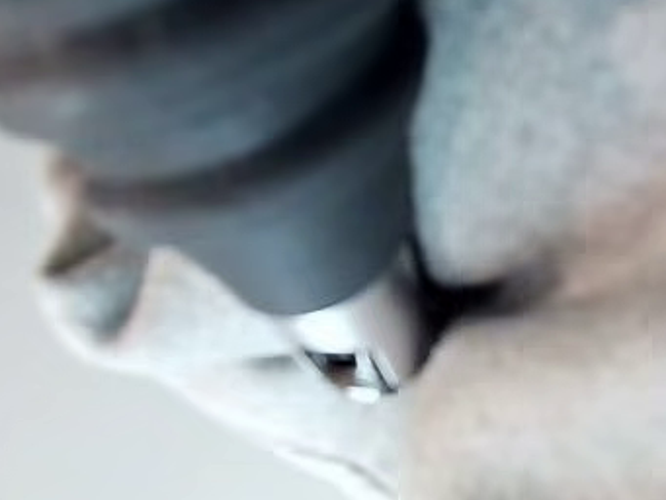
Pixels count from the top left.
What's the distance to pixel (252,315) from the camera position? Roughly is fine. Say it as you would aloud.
eight centimetres
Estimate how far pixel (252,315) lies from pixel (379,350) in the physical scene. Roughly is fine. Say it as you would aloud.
two centimetres
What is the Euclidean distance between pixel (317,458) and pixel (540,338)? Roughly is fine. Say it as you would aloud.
five centimetres
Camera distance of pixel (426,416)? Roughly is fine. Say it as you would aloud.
nine centimetres
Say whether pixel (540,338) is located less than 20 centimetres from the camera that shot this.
yes
